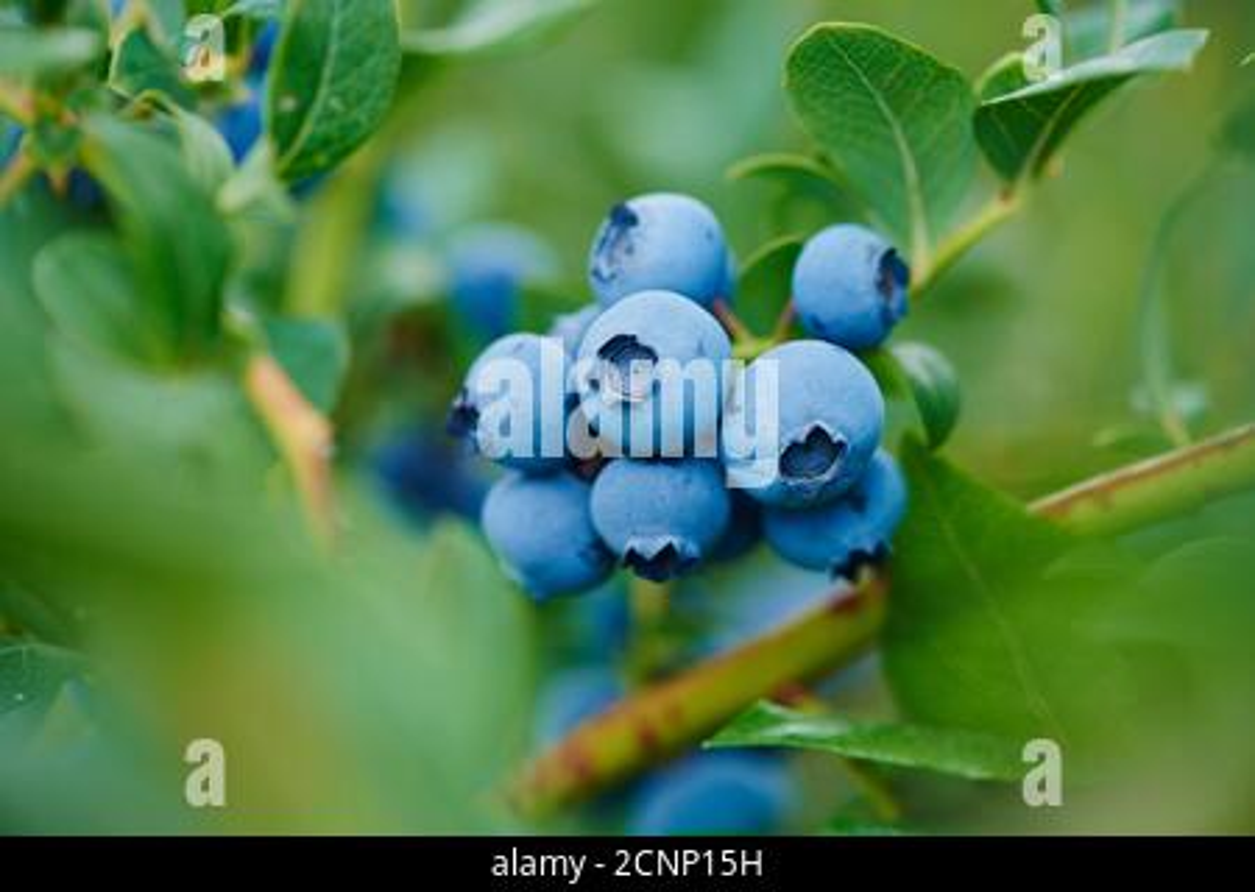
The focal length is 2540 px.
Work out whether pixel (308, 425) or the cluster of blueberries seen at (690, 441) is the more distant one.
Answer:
pixel (308, 425)
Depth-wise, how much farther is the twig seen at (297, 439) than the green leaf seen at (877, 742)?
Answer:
43 mm
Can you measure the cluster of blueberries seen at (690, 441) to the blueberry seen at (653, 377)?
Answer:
9 mm
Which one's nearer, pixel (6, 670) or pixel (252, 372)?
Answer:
pixel (6, 670)
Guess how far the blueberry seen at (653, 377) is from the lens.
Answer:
225 mm
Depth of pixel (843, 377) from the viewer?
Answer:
229 mm
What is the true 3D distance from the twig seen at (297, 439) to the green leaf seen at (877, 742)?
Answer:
80 mm
